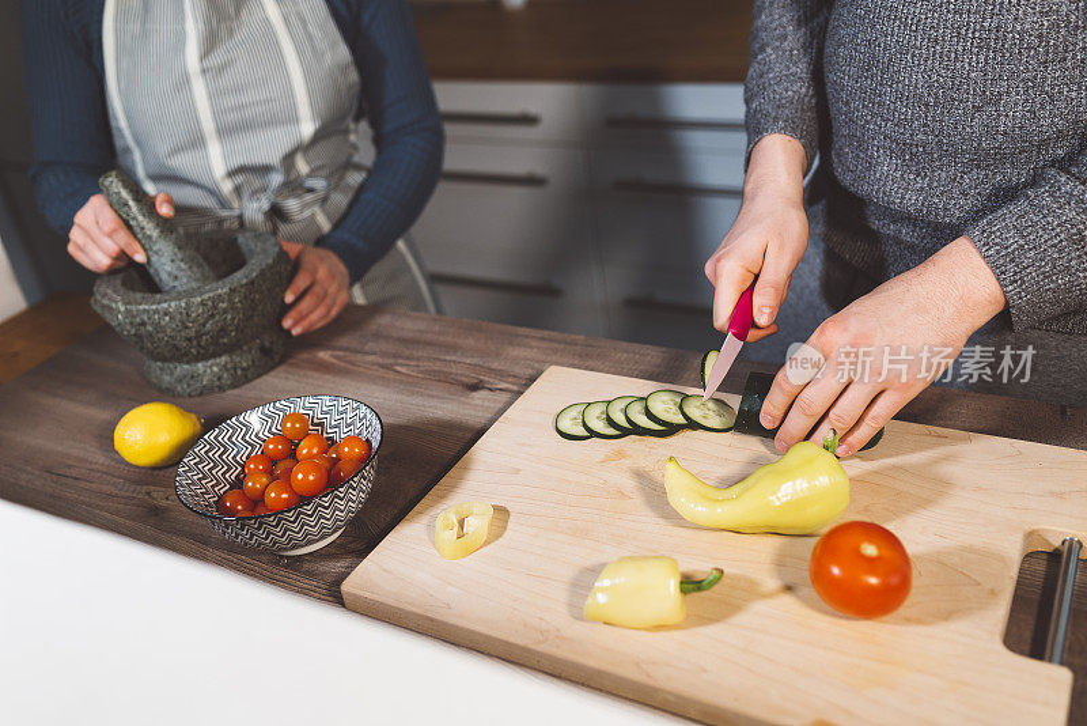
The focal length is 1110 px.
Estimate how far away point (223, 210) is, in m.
1.362
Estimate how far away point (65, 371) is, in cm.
121.0
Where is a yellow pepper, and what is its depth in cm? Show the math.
Position in the image: (768, 494)
Edge pixels: (669, 503), (848, 484)
Span in the image = sqrt((848 - 669)^2 + (503 - 484)^2) = 180 px
Physical span: about 13.5 cm
Distance from the camera = focal length * physical span / span in the image = 1110 * 13.5 / 180 = 83.2 cm
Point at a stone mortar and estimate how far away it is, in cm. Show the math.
Position in the image: (203, 312)
Edge pixels: (114, 328), (281, 298)
Span in the image = sqrt((281 - 114)^2 + (328 - 298)^2) = 170 px
Physical span: about 16.5 cm
Distance from the camera = focal length * physical span / span in the image = 1110 * 16.5 / 170 = 107.7 cm
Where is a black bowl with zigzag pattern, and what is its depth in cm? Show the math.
Position in the image: (247, 441)
Edge pixels: (180, 498), (378, 449)
Span in the image = sqrt((378 - 180)^2 + (498 - 449)^2) = 204 px
Physical span: about 16.7 cm
Distance from the camera = focal length * physical span / span in the image = 1110 * 16.7 / 204 = 90.9 cm
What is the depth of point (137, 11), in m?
1.258
